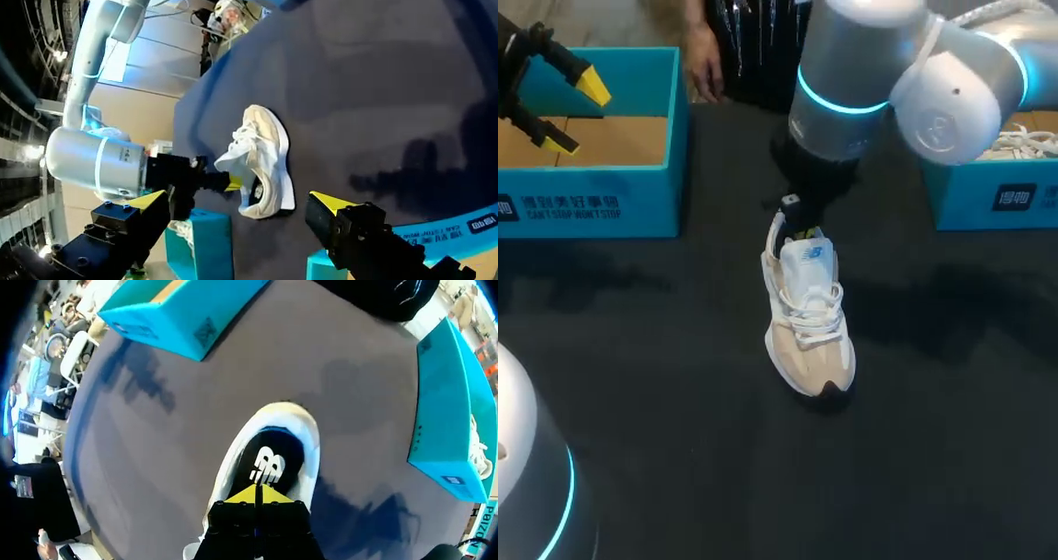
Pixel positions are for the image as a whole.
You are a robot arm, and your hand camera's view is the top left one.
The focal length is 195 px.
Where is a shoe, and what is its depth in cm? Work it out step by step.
Pixel: (263, 158)
Edges: (214, 166), (286, 159)
Span in the image = sqrt((286 - 214)^2 + (166 - 159)^2) = 72 px
Physical span ≈ 16.4 cm
Depth = focal length * physical span / span in the image = 195 * 16.4 / 72 = 44.4 cm
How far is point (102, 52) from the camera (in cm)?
48.2
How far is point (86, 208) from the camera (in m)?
1.703
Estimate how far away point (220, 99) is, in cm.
76.5
